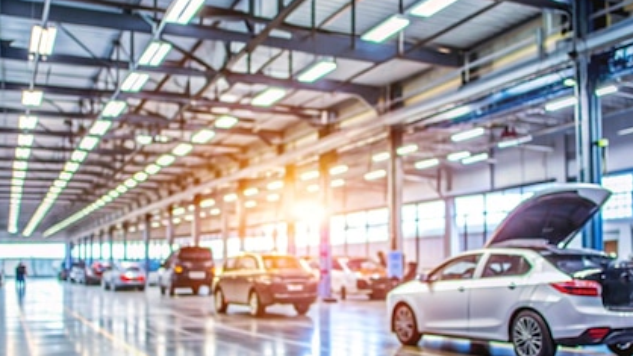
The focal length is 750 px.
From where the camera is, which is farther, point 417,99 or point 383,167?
point 383,167

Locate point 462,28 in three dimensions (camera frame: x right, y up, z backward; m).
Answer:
(3.49, 3.58, -17.91)

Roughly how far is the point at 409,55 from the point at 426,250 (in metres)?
19.6

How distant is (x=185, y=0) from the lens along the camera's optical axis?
1186 centimetres

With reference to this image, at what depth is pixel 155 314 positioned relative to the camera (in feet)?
64.9

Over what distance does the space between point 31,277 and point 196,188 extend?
47.2 m

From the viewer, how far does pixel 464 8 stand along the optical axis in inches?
654

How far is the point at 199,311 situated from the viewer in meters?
20.9

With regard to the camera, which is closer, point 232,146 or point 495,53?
point 495,53

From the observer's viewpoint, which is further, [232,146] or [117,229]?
[117,229]

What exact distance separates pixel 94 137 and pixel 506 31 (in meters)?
13.8

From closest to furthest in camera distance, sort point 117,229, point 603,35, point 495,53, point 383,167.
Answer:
point 603,35
point 495,53
point 383,167
point 117,229

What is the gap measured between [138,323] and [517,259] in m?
9.84

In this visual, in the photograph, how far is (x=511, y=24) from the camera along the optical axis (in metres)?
17.8

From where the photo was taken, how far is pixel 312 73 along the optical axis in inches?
649

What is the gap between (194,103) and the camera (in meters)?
21.7

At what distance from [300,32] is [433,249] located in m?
21.0

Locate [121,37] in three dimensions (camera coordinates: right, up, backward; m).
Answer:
(-4.74, 3.43, -18.38)

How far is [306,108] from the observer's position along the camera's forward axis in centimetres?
2569

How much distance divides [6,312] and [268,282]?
340 inches

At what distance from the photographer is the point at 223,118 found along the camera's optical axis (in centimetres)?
2301

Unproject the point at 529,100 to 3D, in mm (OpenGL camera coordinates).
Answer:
(5392, 1955, -18940)

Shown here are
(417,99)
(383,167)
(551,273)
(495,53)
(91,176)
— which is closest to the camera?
(551,273)
